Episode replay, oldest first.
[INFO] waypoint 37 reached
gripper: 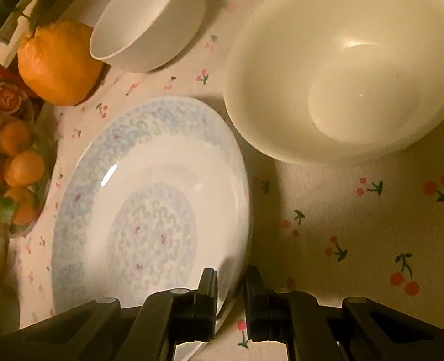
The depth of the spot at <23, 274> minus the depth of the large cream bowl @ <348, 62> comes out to 143 mm.
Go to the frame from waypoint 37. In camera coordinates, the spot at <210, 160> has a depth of 173 mm.
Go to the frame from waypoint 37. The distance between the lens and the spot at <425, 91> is 137 mm.
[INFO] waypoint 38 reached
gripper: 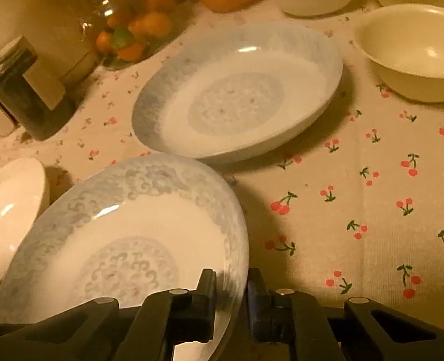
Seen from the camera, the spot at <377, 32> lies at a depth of 239 mm.
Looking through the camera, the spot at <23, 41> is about 323 mm away.
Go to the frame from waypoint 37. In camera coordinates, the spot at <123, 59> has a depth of 244 mm.
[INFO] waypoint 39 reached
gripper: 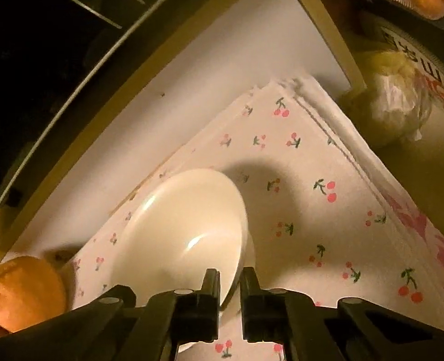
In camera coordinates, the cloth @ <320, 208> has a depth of 199 mm.
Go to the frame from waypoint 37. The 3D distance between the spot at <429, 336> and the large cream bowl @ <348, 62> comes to 149 mm.
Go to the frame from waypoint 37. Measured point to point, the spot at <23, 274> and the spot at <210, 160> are 274 mm apart.
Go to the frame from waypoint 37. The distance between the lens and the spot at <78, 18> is 350 mm.
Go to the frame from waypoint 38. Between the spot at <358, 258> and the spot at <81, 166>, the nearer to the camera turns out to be the spot at <358, 258>.
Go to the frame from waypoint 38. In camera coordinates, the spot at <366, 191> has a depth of 190 mm.
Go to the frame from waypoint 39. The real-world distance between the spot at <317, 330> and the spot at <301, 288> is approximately 120 mm.
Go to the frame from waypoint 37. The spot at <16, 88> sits 344 mm from the camera.
